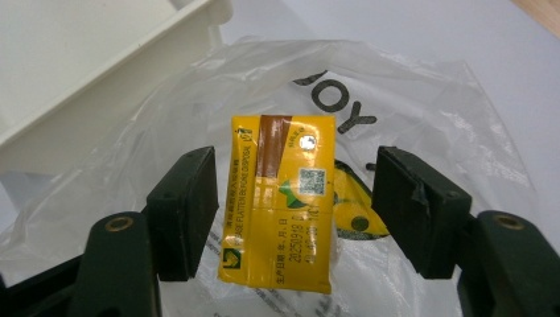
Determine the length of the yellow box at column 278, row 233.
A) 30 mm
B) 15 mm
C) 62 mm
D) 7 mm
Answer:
C)
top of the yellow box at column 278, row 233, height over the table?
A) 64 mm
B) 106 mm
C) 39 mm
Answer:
B)
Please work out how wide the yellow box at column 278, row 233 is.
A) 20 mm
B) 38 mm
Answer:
B)
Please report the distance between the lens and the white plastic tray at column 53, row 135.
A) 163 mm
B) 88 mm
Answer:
A)
